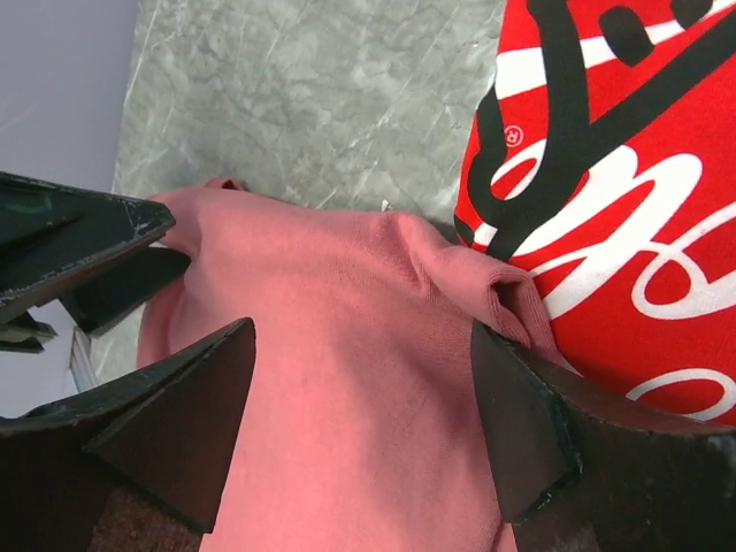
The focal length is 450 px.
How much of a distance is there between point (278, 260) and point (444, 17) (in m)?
0.118

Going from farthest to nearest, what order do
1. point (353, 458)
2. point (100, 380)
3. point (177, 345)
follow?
1. point (100, 380)
2. point (177, 345)
3. point (353, 458)

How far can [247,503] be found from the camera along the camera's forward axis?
24.0cm

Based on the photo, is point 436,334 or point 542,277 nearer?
point 542,277

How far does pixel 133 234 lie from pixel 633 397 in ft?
0.659

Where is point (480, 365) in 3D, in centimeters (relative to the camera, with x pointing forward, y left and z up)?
(13.5, -3.1, -2.7)

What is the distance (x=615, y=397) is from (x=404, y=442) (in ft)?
0.323

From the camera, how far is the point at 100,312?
10.89 inches

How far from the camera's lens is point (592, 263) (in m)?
0.102

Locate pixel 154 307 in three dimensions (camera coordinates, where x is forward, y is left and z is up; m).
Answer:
(0.300, 0.149, -0.023)

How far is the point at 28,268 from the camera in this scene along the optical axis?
183 mm

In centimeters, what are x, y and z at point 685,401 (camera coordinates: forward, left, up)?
(9.4, -6.5, -2.7)

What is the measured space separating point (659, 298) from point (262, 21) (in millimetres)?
237

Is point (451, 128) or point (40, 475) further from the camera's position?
point (451, 128)

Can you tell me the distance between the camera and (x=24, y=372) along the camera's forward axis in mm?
583

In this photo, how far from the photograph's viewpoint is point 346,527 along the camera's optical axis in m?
0.185

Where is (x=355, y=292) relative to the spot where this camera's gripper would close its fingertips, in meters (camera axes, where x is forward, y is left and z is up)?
(0.029, 0.003, 0.011)

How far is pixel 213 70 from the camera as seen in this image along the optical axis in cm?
28.3

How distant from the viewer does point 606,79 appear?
0.319 ft

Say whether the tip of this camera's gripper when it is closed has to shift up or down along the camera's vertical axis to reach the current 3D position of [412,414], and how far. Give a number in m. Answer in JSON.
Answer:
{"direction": "down", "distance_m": 0.033}

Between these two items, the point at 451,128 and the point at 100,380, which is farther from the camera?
the point at 100,380

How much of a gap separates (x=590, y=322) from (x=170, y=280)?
262 millimetres

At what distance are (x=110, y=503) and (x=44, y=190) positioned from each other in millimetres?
177

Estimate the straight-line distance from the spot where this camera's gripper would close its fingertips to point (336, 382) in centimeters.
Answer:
5.1

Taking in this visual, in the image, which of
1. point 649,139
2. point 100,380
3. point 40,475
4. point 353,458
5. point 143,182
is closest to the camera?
point 40,475

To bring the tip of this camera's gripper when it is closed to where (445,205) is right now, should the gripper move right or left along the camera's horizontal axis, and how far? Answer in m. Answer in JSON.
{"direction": "right", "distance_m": 0.031}

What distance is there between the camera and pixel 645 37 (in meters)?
0.092
